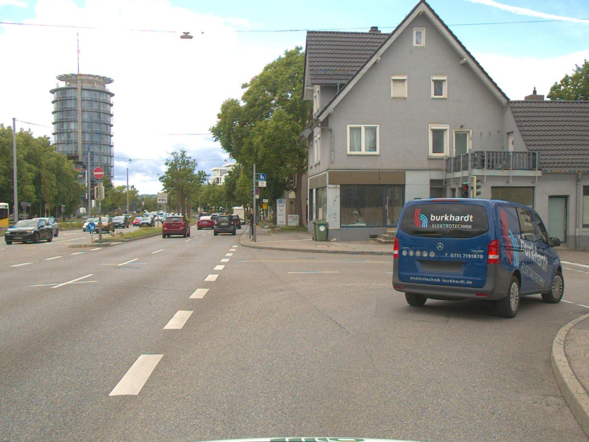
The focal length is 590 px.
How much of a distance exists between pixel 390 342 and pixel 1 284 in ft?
31.4

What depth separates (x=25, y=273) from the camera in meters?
15.8

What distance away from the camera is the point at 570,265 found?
71.7ft

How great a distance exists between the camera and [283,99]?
4783cm

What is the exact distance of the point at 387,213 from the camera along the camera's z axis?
104 ft

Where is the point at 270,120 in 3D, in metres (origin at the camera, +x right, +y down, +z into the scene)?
(-1.88, -7.57, 46.98)

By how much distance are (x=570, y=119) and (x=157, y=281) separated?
24627 millimetres

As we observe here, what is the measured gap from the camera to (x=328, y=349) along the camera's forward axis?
22.8 feet

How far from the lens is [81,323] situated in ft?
27.2

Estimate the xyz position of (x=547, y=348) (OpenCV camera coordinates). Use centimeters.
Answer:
(308, 148, 729)

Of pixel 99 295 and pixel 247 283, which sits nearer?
pixel 99 295

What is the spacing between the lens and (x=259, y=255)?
75.9 feet

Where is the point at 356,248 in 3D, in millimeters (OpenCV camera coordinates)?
(2653, 1136, 25422)

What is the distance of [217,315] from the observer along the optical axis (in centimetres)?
918

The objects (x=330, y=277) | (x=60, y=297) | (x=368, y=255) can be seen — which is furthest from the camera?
(x=368, y=255)

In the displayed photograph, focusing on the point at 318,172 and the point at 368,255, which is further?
the point at 318,172

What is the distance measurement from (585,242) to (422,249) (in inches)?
859

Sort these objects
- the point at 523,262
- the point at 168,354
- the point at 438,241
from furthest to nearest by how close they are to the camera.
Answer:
the point at 523,262
the point at 438,241
the point at 168,354

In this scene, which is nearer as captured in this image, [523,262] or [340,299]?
[523,262]

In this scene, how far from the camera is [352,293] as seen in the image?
12333mm

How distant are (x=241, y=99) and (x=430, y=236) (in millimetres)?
44420

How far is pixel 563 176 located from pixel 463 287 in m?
21.2

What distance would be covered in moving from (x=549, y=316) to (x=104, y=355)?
7489mm
